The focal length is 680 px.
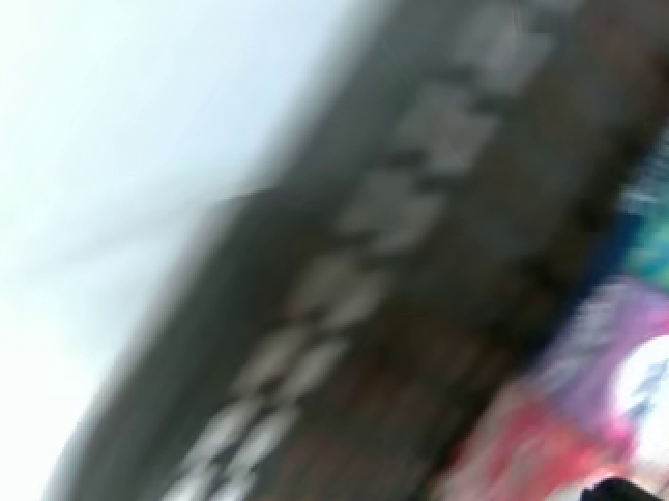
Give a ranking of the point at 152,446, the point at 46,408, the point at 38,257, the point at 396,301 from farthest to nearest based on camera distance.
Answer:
the point at 46,408
the point at 38,257
the point at 396,301
the point at 152,446

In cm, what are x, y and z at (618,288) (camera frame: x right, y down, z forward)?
(10.5, 1.5, 26.6)

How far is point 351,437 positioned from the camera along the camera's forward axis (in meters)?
0.306

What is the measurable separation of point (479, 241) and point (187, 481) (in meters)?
0.158

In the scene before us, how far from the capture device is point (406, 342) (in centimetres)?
30.5

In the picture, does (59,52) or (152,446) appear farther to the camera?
(59,52)

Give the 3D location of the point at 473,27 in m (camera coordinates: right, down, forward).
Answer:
(0.051, -0.083, 0.262)

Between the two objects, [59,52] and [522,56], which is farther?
[59,52]

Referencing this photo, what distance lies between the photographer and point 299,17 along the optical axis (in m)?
0.325

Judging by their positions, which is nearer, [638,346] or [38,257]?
[638,346]

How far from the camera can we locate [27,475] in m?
0.343

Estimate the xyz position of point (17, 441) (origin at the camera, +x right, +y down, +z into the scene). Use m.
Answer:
(-0.169, 0.102, 0.337)

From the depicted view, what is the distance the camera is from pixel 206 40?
31.7 centimetres

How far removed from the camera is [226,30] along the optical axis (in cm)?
31.9

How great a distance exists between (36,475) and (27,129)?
185 millimetres

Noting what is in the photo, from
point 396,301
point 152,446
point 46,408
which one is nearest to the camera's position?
point 152,446

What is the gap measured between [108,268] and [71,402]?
0.252ft

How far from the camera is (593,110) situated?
0.299 meters

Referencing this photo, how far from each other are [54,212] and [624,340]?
0.251 meters

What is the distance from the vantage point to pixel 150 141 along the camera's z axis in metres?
0.316

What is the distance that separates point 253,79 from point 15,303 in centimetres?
16.1

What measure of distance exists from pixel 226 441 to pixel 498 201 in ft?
0.493

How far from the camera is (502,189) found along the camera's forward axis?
0.955ft
